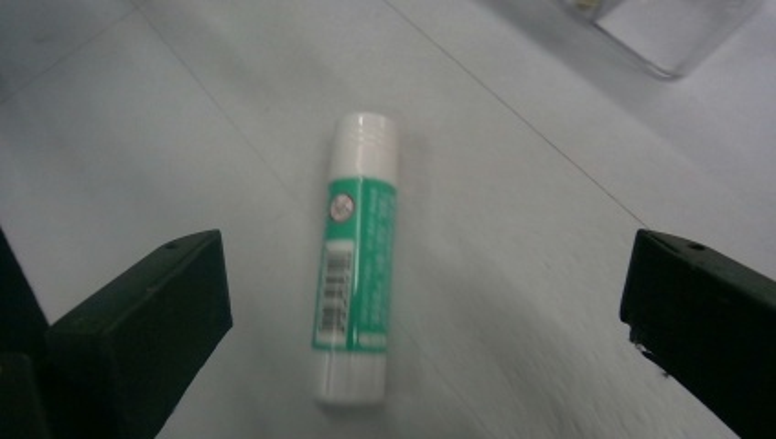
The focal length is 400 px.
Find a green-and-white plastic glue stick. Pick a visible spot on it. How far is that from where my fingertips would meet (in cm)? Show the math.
Where the fingertips would meet: pixel (418, 242), depth: about 11.2 cm
Green-and-white plastic glue stick: pixel (355, 266), depth: about 12.8 cm
Ahead = object depth - fingertip depth = 12.8 - 11.2 = 1.6 cm
Right of the fingertips: about -1.9 cm
Down from the fingertips: about 0.9 cm
Total distance = sqrt(ahead^2 + right^2 + down^2) = sqrt(1.6^2 + (-1.9)^2 + 0.9^2) = 2.6 cm
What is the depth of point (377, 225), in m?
0.134
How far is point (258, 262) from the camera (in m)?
0.157
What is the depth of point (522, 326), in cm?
14.1
